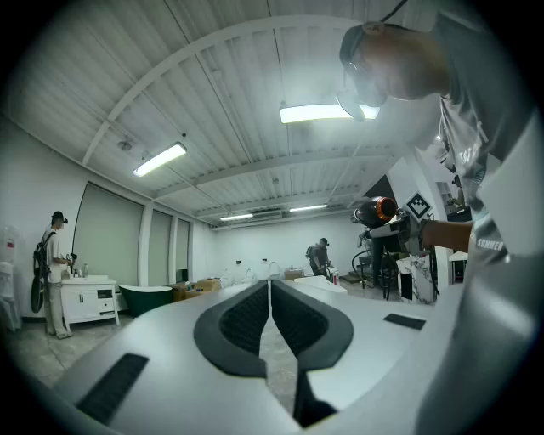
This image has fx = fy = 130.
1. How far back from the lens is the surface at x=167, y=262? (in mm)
roughly 3116 millimeters
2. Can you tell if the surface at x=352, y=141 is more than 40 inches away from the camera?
yes
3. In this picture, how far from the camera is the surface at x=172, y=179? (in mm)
roughly 2397 millimeters
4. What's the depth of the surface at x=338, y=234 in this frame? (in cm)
roughly 467.5 centimeters
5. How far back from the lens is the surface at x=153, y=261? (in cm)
roughly 266.3 centimeters
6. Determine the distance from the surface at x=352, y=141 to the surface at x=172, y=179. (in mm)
roughly 3669 millimeters
